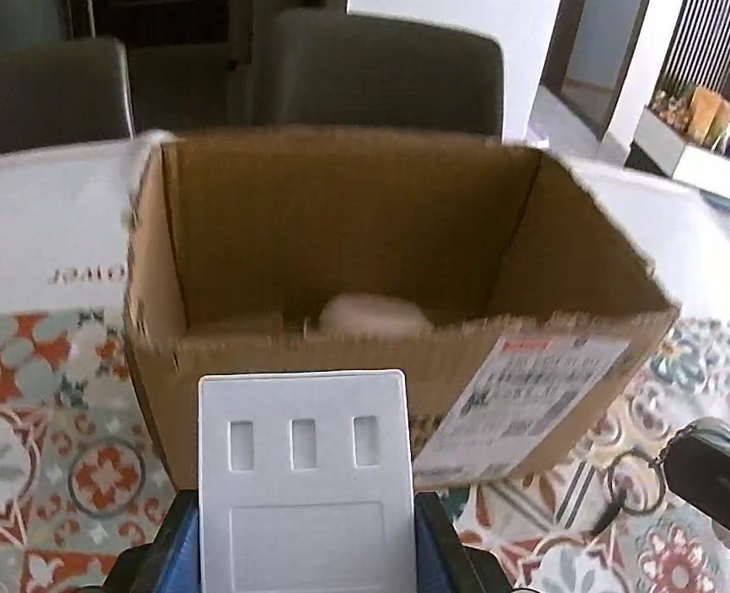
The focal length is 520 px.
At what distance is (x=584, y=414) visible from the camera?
0.840ft

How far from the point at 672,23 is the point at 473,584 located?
292.2 centimetres

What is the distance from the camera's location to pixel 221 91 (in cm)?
247.8

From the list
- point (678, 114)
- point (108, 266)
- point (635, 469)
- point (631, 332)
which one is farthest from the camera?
point (678, 114)

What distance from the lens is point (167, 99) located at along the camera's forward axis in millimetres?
2375

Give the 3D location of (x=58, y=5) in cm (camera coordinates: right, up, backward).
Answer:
(-85.1, 90.8, -115.6)

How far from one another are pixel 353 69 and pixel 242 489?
73.7 cm

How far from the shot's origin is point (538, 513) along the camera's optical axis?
29.3cm

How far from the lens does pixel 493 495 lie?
0.300 m

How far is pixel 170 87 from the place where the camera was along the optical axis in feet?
8.164

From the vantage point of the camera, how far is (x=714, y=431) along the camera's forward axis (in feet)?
0.418

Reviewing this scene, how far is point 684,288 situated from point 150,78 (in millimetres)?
2879

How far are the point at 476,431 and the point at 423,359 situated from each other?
7.5cm

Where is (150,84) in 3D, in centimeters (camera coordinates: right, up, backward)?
(-113.4, 121.5, -252.3)

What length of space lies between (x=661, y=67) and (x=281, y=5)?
6.524 ft

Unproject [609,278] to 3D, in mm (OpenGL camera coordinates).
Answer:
(133, 13, -260)

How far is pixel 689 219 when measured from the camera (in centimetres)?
64.1

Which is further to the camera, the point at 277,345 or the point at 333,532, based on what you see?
the point at 277,345

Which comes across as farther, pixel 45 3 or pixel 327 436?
pixel 45 3

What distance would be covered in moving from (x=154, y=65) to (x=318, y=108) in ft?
8.572

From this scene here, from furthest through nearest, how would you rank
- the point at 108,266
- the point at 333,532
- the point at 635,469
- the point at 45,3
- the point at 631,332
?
the point at 45,3
the point at 108,266
the point at 635,469
the point at 631,332
the point at 333,532

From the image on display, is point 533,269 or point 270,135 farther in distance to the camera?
point 533,269

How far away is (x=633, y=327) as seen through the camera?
20.4 cm
